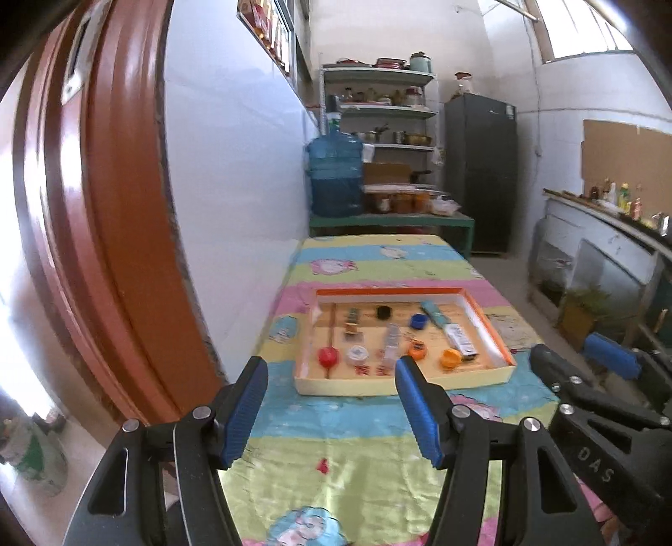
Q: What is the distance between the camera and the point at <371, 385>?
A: 292 millimeters
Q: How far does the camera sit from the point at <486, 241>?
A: 2032 millimeters
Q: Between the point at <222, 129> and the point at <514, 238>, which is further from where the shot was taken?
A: The point at <514, 238>
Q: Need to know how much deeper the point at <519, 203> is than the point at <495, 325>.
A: 1451 millimeters
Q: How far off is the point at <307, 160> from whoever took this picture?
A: 1107 millimeters
